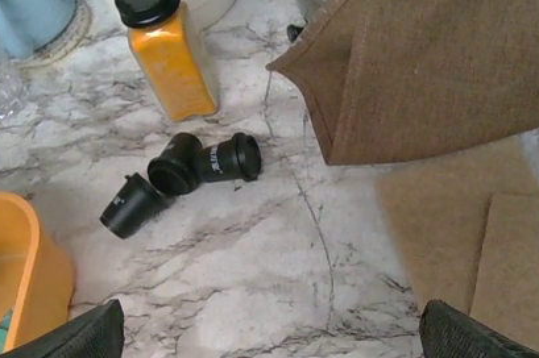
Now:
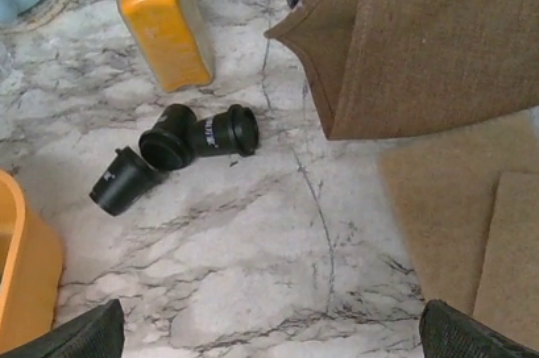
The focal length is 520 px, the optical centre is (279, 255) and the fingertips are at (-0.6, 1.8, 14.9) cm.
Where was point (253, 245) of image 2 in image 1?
[256, 266]
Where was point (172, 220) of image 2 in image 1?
[179, 243]
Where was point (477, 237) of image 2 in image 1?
[470, 256]
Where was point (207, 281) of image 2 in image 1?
[212, 300]
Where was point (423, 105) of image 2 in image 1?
[417, 132]
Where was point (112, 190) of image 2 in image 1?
[122, 214]
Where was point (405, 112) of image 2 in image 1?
[399, 138]
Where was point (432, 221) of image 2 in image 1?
[428, 241]
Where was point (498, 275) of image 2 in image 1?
[491, 292]
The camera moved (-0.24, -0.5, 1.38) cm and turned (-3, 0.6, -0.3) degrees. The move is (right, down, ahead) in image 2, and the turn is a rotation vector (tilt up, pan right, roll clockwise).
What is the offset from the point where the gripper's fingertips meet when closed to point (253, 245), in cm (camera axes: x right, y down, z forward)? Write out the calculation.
Match in image 1: (256, 266)
Lens distortion: small
Without the rotation = (256, 266) rotated by (3, -0.6, 0.3) degrees = (251, 239)
Parallax in y = 239 − 245 = -6 px, too small to triangulate
Depth ≈ 33.7 cm
Right of the camera = (x − centre x) × depth / focal length = (253 − 279) × 33.7 / 520 = -1.7 cm
Down from the camera = (y − centre y) × depth / focal length = (245 − 255) × 33.7 / 520 = -0.6 cm
Offset = (right, down, depth) − fingertips = (-1.7, -0.6, 33.7) − (-0.6, 1.8, 14.9) = (-1.1, -2.4, 18.8) cm
Would closing now pinch that exact spot? no
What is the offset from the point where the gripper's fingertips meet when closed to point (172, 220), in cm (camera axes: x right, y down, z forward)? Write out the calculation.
Match in image 1: (179, 243)
Lens distortion: small
Without the rotation = (179, 243) rotated by (3, -0.6, 0.3) degrees = (173, 215)
Parallax in y = 215 − 220 = -5 px, too small to triangulate
Depth ≈ 35.8 cm
Right of the camera = (x − centre x) × depth / focal length = (172 − 279) × 35.8 / 520 = -7.4 cm
Down from the camera = (y − centre y) × depth / focal length = (220 − 255) × 35.8 / 520 = -2.4 cm
Offset = (right, down, depth) − fingertips = (-7.4, -2.4, 35.8) − (-0.6, 1.8, 14.9) = (-6.8, -4.2, 20.9) cm
Would closing now pinch that exact spot? no
